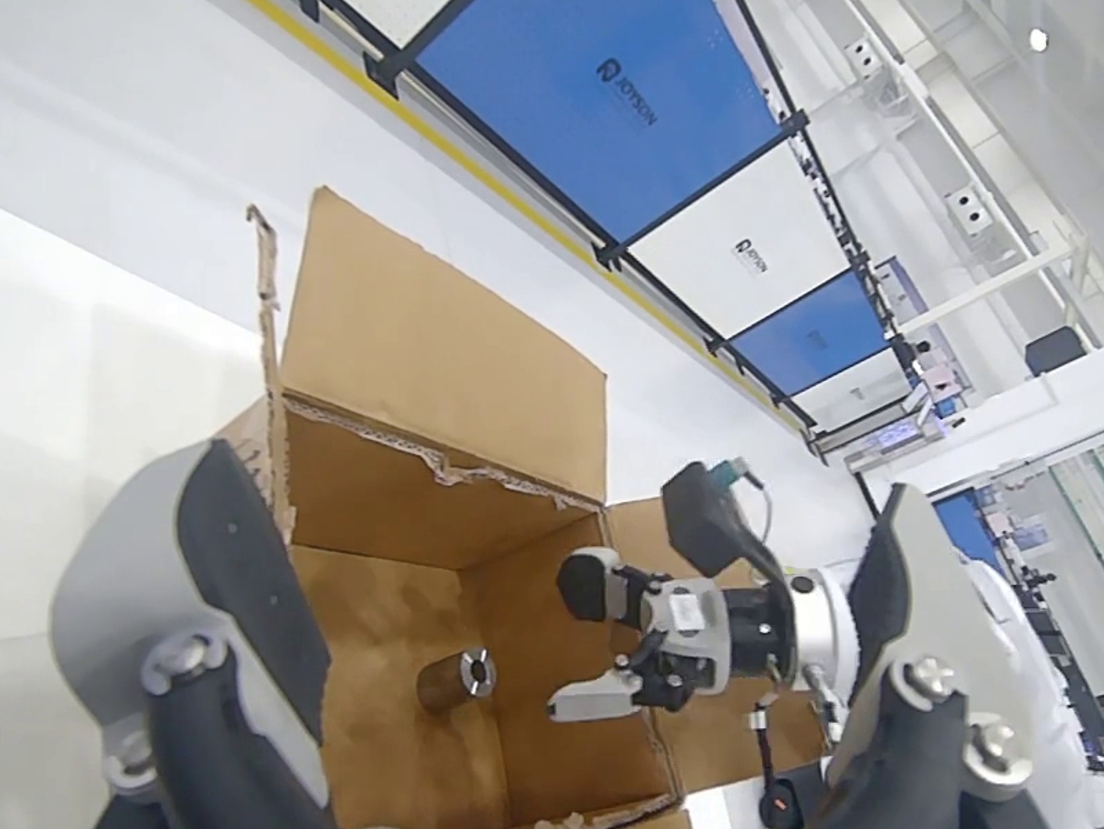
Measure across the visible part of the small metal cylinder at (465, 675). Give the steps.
Physical size ≈ 6.2 cm
Endpoints: (418, 694), (493, 665)
Size in pixels = √((493 − 418)² + (694 − 665)²) = 80 px
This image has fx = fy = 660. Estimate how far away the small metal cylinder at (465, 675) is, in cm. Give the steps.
Depth = focal length × physical size ÷ size in pixels = 660 × 6.2 ÷ 80 = 51.1 cm
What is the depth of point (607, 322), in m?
2.973
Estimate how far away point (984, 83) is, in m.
5.495
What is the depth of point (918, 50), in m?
5.560
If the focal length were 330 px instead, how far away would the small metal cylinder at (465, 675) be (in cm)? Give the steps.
Depth = focal length × physical size ÷ size in pixels = 330 × 6.2 ÷ 80 = 25.6 cm
